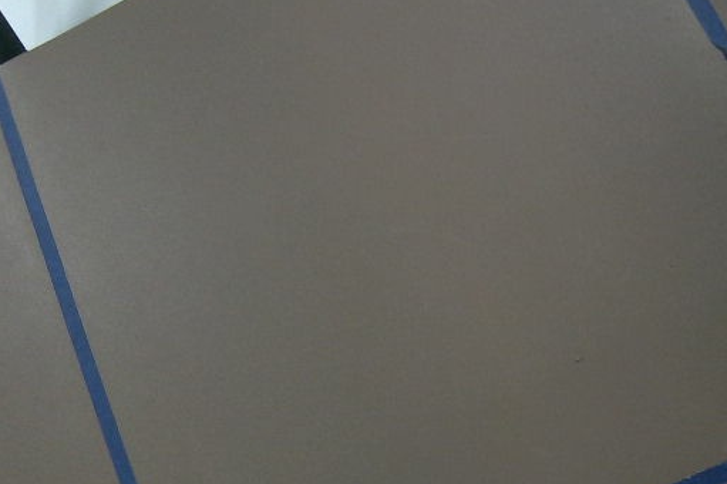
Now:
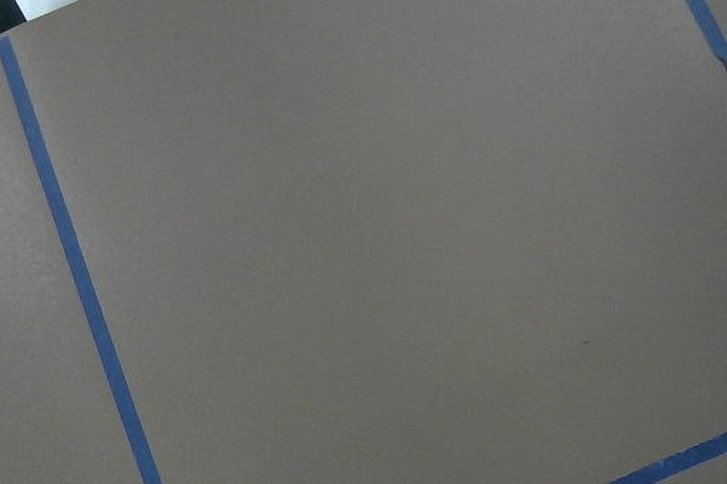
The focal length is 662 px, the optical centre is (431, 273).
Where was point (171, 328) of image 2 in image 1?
[155, 356]
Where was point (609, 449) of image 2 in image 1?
[607, 476]
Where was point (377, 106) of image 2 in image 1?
[355, 120]
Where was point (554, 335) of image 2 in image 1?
[544, 354]
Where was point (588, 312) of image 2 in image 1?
[580, 328]
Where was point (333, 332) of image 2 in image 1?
[315, 356]
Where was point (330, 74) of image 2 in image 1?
[307, 90]
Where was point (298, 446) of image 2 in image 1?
[281, 475]
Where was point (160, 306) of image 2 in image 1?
[144, 335]
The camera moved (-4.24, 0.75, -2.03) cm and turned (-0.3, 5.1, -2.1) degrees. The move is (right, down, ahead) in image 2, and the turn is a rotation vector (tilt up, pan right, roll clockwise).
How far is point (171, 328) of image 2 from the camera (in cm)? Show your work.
In image 1: (155, 356)
Lens distortion: small
Corrected for the turn = (155, 356) rotated by (0.3, -5.1, 2.1) degrees = (80, 344)
Shift in x = 80 - 171 = -91 px
Pixels from centre = 80 - 431 = -351 px
Depth = (focal length · move right - pixels from centre · move ahead) / shift = (662 · (-4.24) - (-351) · (-2.03)) / (-91) = (-2806.88 - 712.53) / (-91) = -3519.41 / (-91) = 38.7 cm
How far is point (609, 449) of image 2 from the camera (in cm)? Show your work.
In image 1: (607, 476)
Lens distortion: small
Corrected for the turn = (607, 476) rotated by (0.3, -5.1, 2.1) degrees = (538, 474)
Shift in x = 538 - 609 = -71 px
Pixels from centre = 538 - 431 = 107 px
Depth = (focal length · move right - pixels from centre · move ahead) / shift = (662 · (-4.24) - 107 · (-2.03)) / (-71) = (-2806.88 - (-217.21)) / (-71) = -2589.67 / (-71) = 36.5 cm
